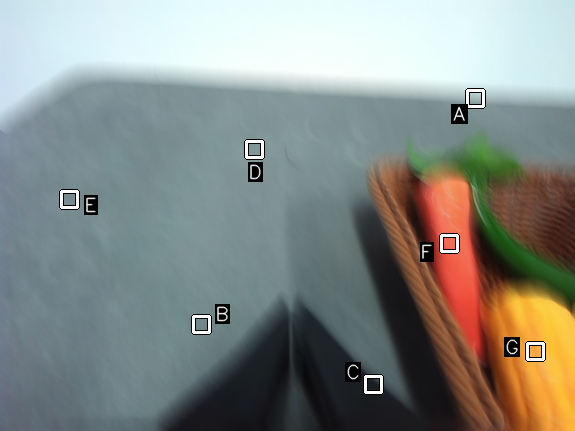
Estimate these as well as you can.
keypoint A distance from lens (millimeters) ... 740
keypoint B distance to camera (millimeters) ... 266
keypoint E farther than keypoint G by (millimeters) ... 177
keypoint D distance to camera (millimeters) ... 493
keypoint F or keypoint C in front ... keypoint C
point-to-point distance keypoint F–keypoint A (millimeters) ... 563
